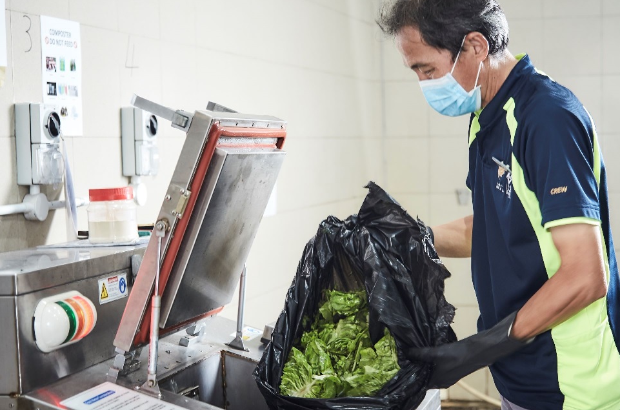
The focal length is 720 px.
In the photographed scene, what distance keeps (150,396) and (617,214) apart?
10.9ft

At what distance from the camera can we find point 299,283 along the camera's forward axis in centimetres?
144

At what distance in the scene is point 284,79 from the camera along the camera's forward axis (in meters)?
3.10

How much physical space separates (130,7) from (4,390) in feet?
4.28

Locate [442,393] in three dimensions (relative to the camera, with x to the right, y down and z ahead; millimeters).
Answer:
(771, 1093, 4161)

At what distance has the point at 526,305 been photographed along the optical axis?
1351mm

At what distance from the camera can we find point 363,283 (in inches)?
58.3

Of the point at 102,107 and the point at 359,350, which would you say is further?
the point at 102,107

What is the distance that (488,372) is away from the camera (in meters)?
4.14

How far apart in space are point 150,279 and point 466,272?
10.2 feet

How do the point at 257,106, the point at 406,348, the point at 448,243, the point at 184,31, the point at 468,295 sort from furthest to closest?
the point at 468,295, the point at 257,106, the point at 184,31, the point at 448,243, the point at 406,348

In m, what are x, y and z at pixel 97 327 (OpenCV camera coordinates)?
(-0.42, 0.24, 1.41)

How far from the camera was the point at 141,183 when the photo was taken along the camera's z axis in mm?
2175

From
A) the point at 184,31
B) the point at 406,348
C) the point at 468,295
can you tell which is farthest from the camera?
the point at 468,295

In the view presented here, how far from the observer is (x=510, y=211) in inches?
56.1

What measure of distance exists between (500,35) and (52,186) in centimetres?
117

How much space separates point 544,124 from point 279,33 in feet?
6.26

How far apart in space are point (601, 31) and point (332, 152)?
1657 mm

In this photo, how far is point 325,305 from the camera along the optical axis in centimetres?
147

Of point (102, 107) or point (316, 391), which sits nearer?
point (316, 391)

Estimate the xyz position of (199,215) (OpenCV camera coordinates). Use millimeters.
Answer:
(-197, 18, 1289)

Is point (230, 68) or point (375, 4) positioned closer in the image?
point (230, 68)

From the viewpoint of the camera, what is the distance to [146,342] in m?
1.36
